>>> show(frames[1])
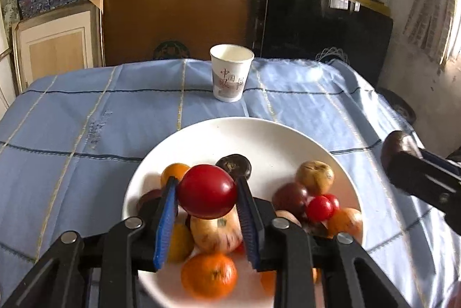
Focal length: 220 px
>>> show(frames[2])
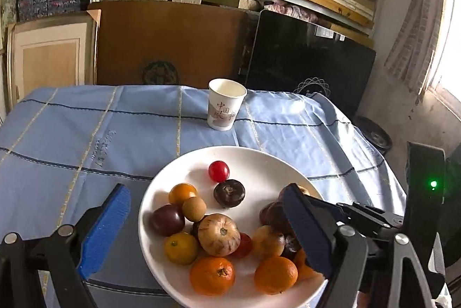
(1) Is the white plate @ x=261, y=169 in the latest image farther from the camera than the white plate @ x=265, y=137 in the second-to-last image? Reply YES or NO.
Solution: YES
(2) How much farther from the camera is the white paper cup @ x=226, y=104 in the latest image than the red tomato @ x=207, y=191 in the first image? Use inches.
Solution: 11.0
